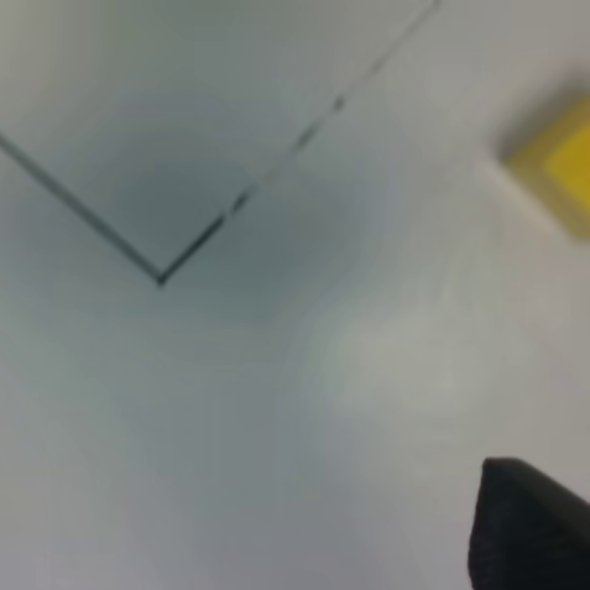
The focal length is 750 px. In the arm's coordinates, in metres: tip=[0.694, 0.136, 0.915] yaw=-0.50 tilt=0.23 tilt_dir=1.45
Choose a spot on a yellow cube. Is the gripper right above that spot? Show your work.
Yellow cube: pixel (553, 161)
Going straight down, the gripper lands at: (245, 299)
Error right in the image ~ 0.109 m
Error up in the image ~ 0.051 m
Image right, in the arm's axes = (cos(yaw), sin(yaw)) = (cos(-0.50), sin(-0.50)) = (0.878, -0.479)
Image up, in the arm's axes = (-sin(yaw), cos(yaw)) = (0.479, 0.878)
Move = error right * image right + error up * image up = 0.109 * (0.878, -0.479) + 0.051 * (0.479, 0.878) = (0.120, -0.007) m
Target = tip + move = (0.694, 0.136) + (0.120, -0.007) = (0.814, 0.129) m
Distance to move = sqrt(0.120**2 + (-0.007)**2) = 0.120 m
Lined up (within 0.02 m)? 0.120 >= 0.02, so no
